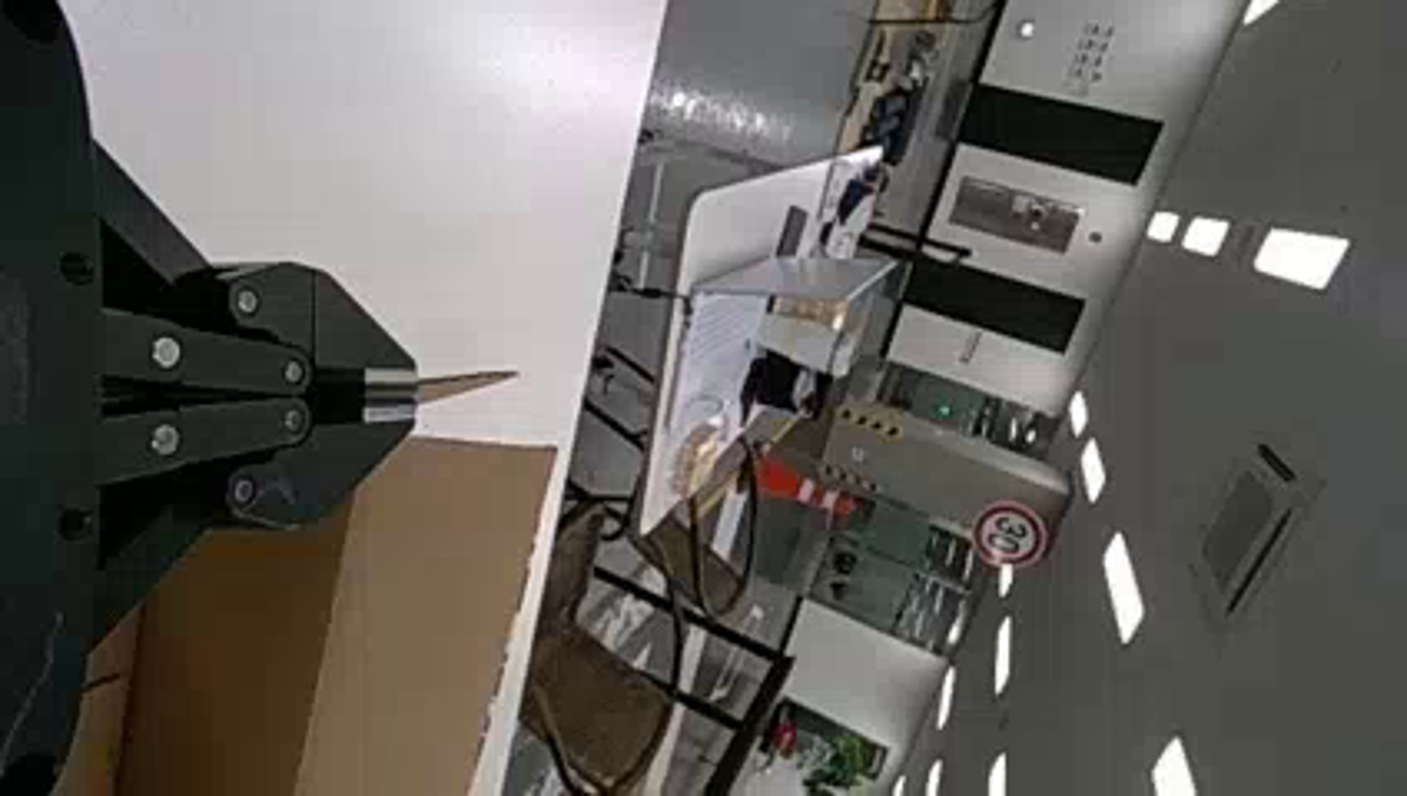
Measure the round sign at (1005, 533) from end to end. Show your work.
True size ≈ 42.8 cm
Edge pixels: (977, 533), (1046, 533)
Apparent size = 1046 - 977 = 69 px
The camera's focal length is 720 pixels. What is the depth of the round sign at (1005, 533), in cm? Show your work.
Depth = focal length × true size / apparent size = 720 × 42.8 / 69 = 446.6 cm
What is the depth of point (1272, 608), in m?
3.187
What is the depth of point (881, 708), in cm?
1145.8
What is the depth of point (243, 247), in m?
0.315
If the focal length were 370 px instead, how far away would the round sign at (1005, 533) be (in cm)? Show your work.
Depth = focal length × true size / apparent size = 370 × 42.8 / 69 = 229.5 cm
